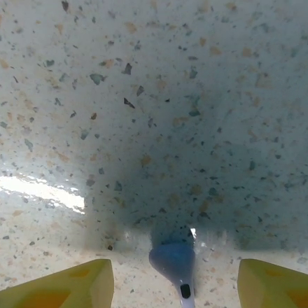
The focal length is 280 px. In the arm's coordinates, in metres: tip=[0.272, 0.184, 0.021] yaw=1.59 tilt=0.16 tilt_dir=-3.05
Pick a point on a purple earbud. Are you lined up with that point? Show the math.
Purple earbud: at (173, 262)
Going straight down, the gripper lands at: (175, 272)
Offset right in the image ~ -0.001 m
Offset up in the image ~ 0.003 m
Image right, in the arm's axes = (cos(yaw), sin(yaw)) = (cos(1.59), sin(1.59)) = (-0.019, 1.000)
Image up, in the arm's axes = (-sin(yaw), cos(yaw)) = (-1.000, -0.019)
Move = offset right * image right + offset up * image up = -0.001 * (-0.019, 1.000) + 0.003 * (-1.000, -0.019) = (-0.003, -0.001) m
Target = tip + move = (0.272, 0.184) + (-0.003, -0.001) = (0.269, 0.183) m
Distance to move = sqrt((-0.003)**2 + (-0.001)**2) = 0.003 m
Lined up (within 0.02 m)? 0.003 < 0.02, so yes
